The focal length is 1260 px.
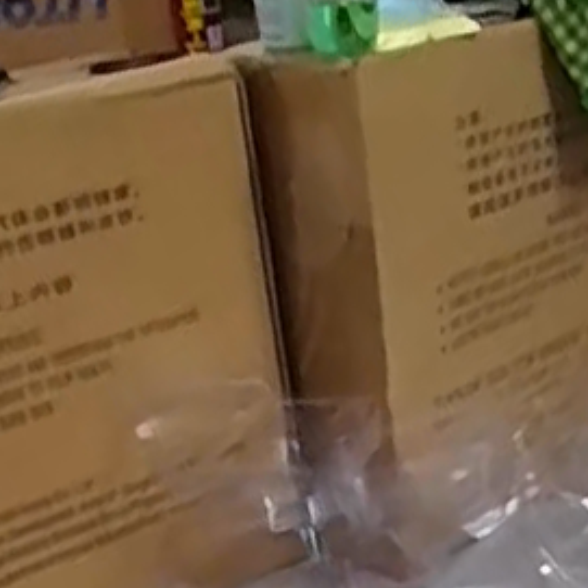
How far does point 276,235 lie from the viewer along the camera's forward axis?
0.644 meters

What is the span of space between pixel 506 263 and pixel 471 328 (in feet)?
0.137

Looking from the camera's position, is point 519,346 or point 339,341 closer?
point 339,341

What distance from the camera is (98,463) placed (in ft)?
2.042

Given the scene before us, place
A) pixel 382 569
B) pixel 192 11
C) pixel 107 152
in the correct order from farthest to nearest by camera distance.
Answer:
pixel 192 11 → pixel 382 569 → pixel 107 152

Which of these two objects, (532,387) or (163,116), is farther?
(532,387)

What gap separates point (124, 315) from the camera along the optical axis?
617 millimetres

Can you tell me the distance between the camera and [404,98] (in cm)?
60.4

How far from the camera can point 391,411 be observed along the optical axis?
62.5cm

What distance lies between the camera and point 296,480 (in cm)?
62.6

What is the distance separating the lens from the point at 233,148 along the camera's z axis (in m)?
0.631

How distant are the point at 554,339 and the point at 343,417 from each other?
0.530 ft

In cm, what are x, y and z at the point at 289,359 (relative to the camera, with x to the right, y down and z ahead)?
(-0.2, 3.4, 65.5)

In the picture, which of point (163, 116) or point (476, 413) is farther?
point (476, 413)

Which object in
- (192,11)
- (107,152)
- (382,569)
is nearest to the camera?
(107,152)

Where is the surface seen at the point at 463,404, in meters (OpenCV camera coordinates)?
(0.090, 0.059, 0.669)

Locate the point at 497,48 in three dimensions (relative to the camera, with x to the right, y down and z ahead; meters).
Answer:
(0.103, -0.123, 0.637)

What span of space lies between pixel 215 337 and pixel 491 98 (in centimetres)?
18.5

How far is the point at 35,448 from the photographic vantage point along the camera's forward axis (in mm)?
605

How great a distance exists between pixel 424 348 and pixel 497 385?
0.224 ft

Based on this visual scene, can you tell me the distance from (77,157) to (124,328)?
8.8 cm

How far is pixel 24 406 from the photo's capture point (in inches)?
23.50

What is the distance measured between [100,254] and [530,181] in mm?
234
